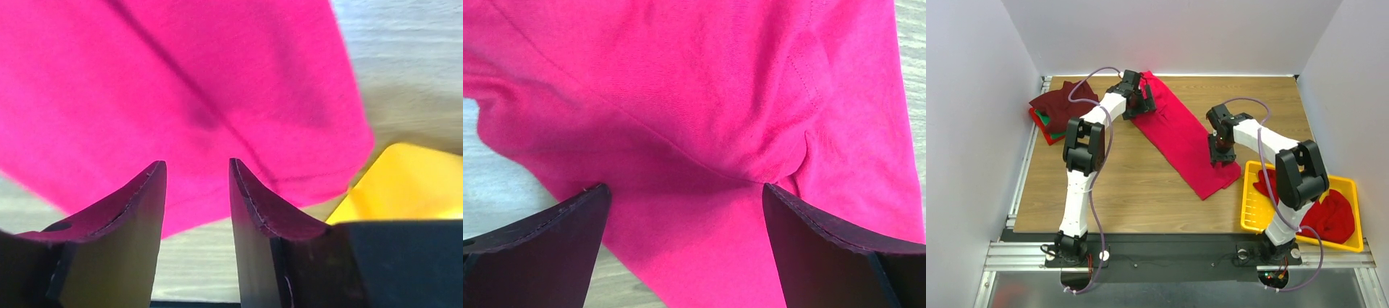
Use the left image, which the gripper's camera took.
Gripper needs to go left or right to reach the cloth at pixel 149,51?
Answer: It's left for the cloth at pixel 149,51.
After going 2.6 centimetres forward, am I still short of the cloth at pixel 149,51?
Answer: yes
